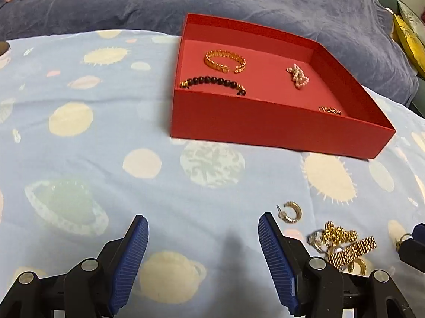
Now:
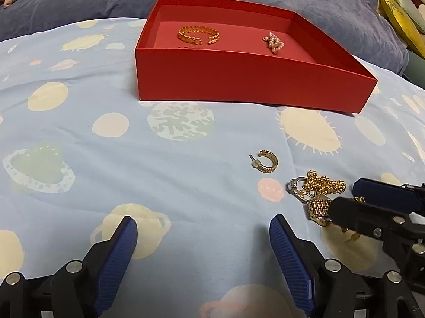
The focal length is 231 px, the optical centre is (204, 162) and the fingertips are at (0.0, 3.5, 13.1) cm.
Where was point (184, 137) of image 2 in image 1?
[216, 184]
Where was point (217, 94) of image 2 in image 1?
[247, 137]
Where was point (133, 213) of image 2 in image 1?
[171, 261]
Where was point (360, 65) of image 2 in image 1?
[379, 110]
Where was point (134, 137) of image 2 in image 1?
[167, 180]
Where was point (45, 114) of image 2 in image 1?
[69, 141]
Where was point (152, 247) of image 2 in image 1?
[189, 293]
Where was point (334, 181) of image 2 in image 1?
[347, 231]
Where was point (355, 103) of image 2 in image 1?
[372, 149]
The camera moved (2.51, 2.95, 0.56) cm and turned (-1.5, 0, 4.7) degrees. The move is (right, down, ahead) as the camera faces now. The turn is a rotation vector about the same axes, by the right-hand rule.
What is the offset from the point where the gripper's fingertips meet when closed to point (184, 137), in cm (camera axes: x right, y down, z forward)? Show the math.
Same point in image 1: (216, 184)
Lens distortion: small
Without the rotation = (216, 184) rotated by (1.5, 0, -4.7) degrees = (217, 177)
Disparity in y = 177 − 137 = 40 px
Pixels from centre = 177 − 162 = 15 px
Depth = (focal length × move down − pixels from centre × move ahead) / disparity = (231 × 2.95 − 15 × 0.56) / 40 = (681.45 − 8.4) / 40 = 673.05 / 40 = 16.8 cm
Right of the camera = (x − centre x) × depth / focal length = (184 − 204) × 16.8 / 231 = -1.5 cm
Down from the camera = (y − centre y) × depth / focal length = (137 − 162) × 16.8 / 231 = -1.8 cm
Offset = (right, down, depth) − fingertips = (-1.5, -1.8, 16.8) − (0.0, 3.5, 13.1) = (-1.5, -5.3, 3.7) cm
If I closed now, would that point be between the fingertips? no
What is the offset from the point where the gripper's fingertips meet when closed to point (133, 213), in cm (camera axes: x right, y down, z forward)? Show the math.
Same point in image 1: (171, 261)
Lens distortion: small
Without the rotation = (171, 261) rotated by (1.5, 0, -4.7) degrees = (179, 256)
Disparity in x = 179 − 133 = 46 px
Pixels from centre = 179 − 204 = -25 px
Depth = (focal length × move right − pixels from centre × move ahead) / disparity = (231 × 2.51 − (-25) × 0.56) / 46 = (579.81 − (-14)) / 46 = 593.81 / 46 = 12.9 cm
Right of the camera ≈ -4.2 cm
Down from the camera ≈ 3.0 cm
Offset = (right, down, depth) − fingertips = (-4.2, 3.0, 12.9) − (0.0, 3.5, 13.1) = (-4.2, -0.5, -0.2) cm
If I closed now, would that point be between the fingertips? maybe
